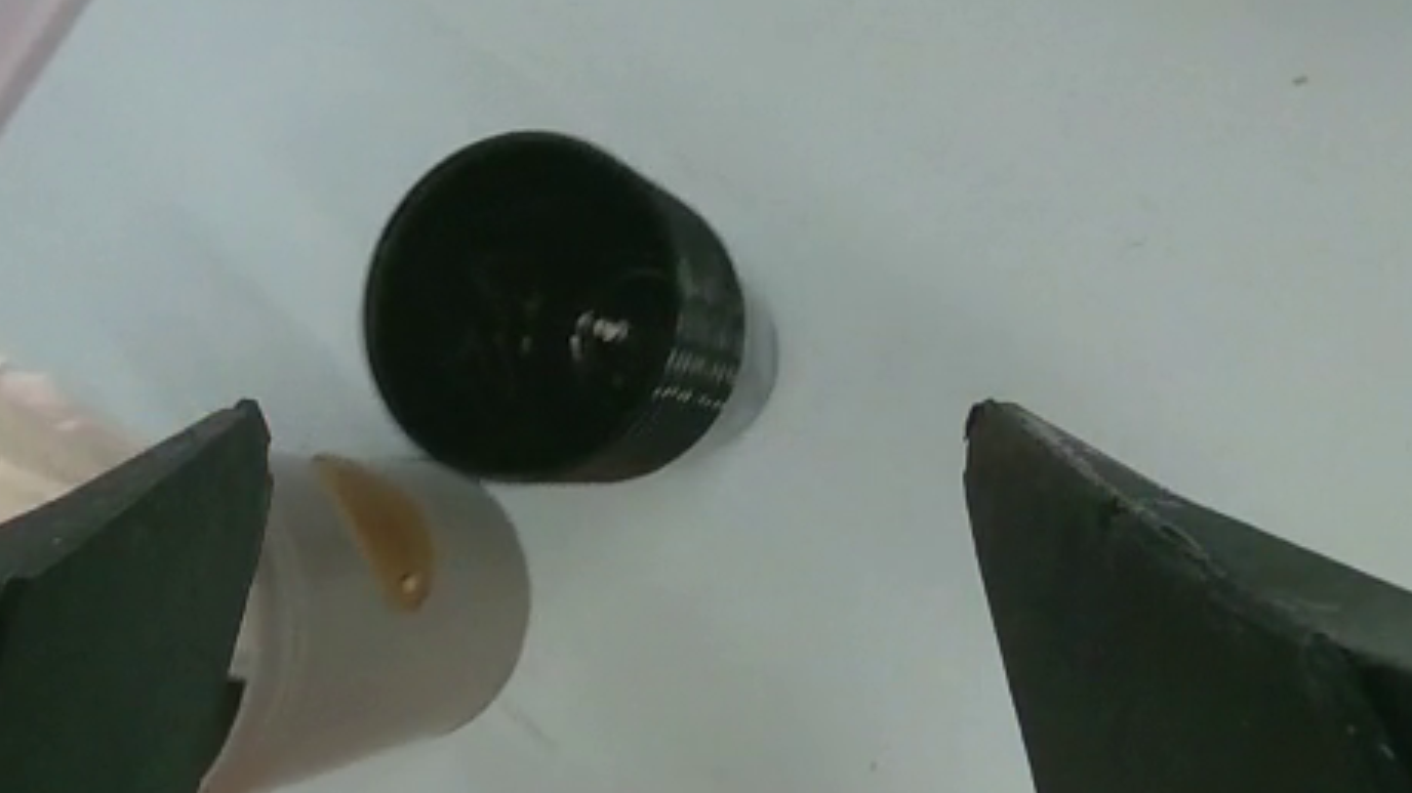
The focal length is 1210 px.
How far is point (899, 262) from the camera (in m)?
0.410
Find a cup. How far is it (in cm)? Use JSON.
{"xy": [564, 327], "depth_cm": 38.9}
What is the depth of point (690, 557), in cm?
42.1
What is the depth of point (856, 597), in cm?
39.8
